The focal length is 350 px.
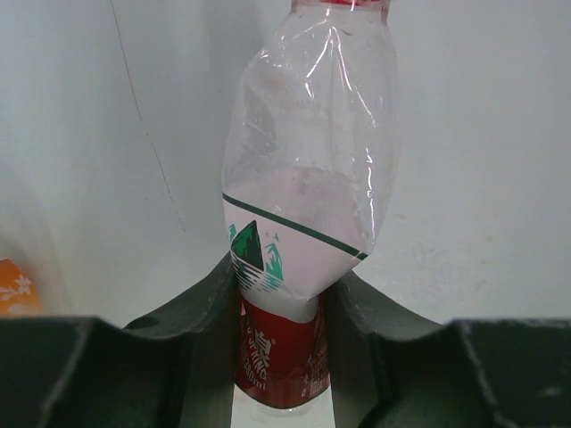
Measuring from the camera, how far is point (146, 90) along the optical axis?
0.692ft

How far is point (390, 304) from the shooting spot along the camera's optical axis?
9.0cm

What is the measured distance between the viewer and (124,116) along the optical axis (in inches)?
8.32

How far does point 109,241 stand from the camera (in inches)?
8.40

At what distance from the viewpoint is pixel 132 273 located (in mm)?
214

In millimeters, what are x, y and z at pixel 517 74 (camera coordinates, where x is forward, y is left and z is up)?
(213, -141, 88)

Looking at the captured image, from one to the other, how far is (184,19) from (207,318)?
199 millimetres

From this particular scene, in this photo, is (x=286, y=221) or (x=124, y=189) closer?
(x=286, y=221)

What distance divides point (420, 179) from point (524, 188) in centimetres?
6.6

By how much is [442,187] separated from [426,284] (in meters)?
0.061

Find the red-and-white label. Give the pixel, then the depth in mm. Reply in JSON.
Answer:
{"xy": [303, 259], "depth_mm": 102}

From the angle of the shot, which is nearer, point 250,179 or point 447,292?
point 250,179

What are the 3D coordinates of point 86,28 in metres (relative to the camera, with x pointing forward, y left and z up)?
(0.209, 0.123, 0.115)

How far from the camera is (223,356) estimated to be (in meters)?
0.095

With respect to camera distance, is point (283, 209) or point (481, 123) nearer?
point (283, 209)

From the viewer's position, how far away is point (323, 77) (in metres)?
0.111

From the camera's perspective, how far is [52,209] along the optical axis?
21.2 centimetres

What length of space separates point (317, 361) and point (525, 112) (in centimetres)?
20.2
